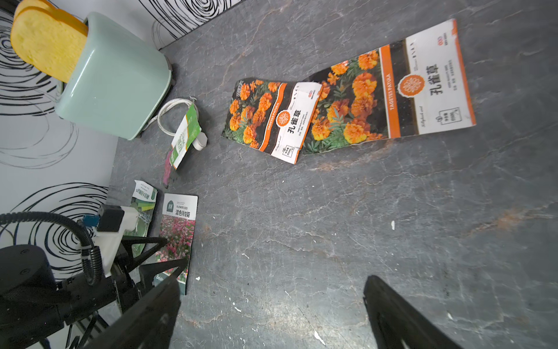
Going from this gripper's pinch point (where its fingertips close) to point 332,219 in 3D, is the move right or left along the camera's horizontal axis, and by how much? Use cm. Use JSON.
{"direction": "right", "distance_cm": 7.4}

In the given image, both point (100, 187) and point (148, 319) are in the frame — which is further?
point (100, 187)

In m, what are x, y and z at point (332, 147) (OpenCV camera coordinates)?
(0.077, -0.032, 0.254)

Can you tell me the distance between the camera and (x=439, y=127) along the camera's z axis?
199 mm

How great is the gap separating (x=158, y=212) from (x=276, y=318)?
1.099 ft

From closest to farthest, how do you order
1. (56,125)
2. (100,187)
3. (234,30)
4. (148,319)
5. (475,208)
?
(148,319) < (475,208) < (234,30) < (56,125) < (100,187)

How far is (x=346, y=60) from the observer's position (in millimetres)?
267

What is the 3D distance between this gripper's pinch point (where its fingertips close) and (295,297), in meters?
0.19

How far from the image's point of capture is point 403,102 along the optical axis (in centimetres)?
21.9

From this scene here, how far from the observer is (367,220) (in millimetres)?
222

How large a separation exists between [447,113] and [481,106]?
0.03m

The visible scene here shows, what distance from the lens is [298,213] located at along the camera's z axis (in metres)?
0.27

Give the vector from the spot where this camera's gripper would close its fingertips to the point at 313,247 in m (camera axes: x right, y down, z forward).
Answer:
(0.051, 0.037, 0.155)

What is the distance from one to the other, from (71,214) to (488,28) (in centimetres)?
96.3

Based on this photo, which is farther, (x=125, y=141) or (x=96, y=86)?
(x=125, y=141)

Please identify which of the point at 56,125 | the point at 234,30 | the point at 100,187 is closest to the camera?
the point at 234,30

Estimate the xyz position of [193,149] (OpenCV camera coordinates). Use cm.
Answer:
(-16.9, -4.7, 41.4)

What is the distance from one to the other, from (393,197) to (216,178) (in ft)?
0.93

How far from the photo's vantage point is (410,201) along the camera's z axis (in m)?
0.20

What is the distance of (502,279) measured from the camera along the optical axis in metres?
0.16

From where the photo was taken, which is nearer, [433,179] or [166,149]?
[433,179]

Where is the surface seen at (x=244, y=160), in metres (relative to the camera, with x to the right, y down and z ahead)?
(-0.049, -0.021, 0.335)

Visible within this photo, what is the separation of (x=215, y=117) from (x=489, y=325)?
17.24 inches

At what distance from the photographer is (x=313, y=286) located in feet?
0.80

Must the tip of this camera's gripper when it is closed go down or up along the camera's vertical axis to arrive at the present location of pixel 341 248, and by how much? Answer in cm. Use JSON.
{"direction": "down", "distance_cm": 3.2}

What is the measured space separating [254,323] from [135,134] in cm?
51.5

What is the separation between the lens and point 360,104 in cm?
24.5
